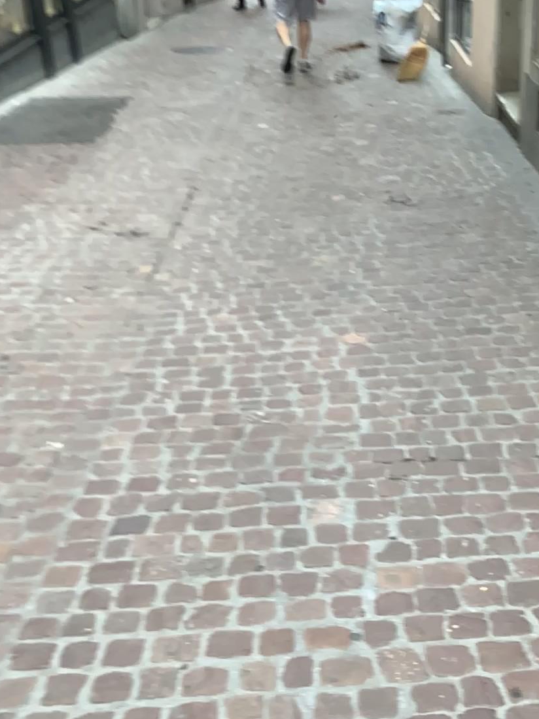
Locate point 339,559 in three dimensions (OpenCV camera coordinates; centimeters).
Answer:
(18, 51, 268)

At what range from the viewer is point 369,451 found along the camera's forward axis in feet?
10.5

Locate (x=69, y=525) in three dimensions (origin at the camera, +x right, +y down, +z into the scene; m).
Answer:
(-0.55, 0.46, 2.97)

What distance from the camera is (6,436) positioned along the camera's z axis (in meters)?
3.53

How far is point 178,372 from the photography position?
3893 mm

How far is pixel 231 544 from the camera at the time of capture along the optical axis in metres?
2.79

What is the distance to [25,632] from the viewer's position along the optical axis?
2529mm

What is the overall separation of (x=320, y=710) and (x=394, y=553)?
59 centimetres

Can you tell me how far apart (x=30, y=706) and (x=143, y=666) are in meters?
0.25

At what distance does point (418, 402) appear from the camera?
3486 mm

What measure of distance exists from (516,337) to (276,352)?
908 millimetres

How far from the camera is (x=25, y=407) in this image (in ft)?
12.2

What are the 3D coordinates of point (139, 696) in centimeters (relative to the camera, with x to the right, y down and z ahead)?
(-28, 72, 228)

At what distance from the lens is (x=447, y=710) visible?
2138 mm

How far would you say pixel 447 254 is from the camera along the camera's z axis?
487cm
